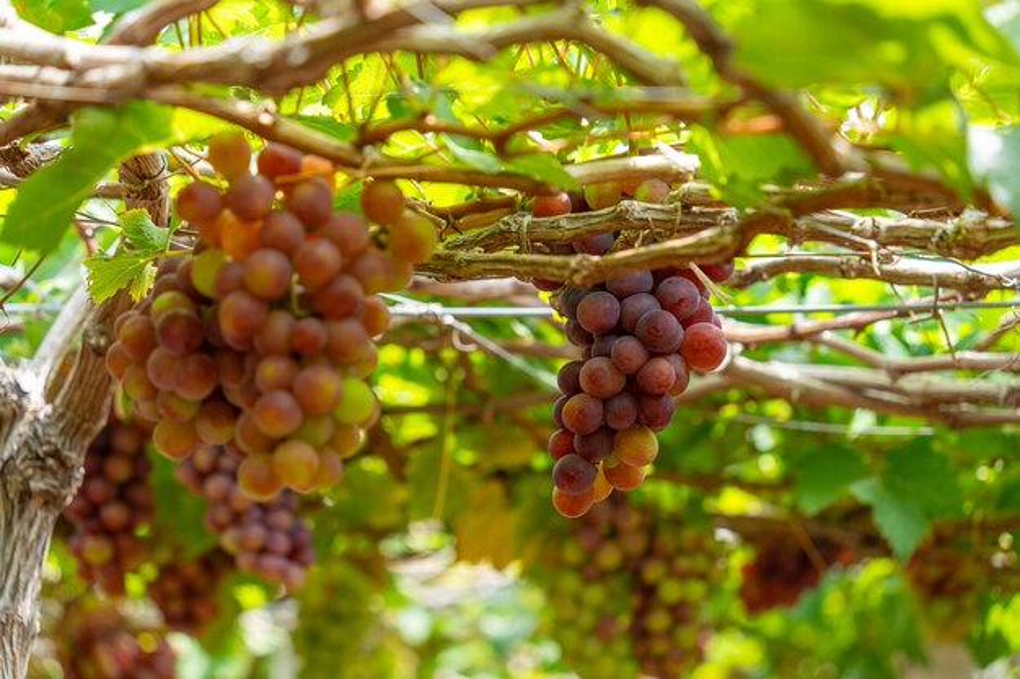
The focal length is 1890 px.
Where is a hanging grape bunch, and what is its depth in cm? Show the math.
Pixel: (268, 316)
Opposite edges: (241, 486), (323, 160)
Span in the image = √((323 - 241)² + (486 - 160)²) = 336 px
Actual span ≈ 15.8 cm
Depth = focal length × actual span / span in the image = 1890 × 15.8 / 336 = 88.9 cm
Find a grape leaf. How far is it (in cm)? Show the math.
Pixel: (129, 259)
Opposite edges: (95, 302), (155, 225)
Span in the image = √((155 - 95)² + (302 - 225)²) = 98 px
Actual span ≈ 5.5 cm
Depth = focal length × actual span / span in the image = 1890 × 5.5 / 98 = 106.1 cm
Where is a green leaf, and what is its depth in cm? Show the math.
Pixel: (893, 516)
Opposite edges: (862, 481), (918, 544)
Span in the image = √((918 - 862)² + (544 - 481)²) = 84 px
Actual span ≈ 7.5 cm
Depth = focal length × actual span / span in the image = 1890 × 7.5 / 84 = 168.8 cm
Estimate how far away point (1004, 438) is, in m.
1.777
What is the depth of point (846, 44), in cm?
76.6
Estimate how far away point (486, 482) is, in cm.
197.1
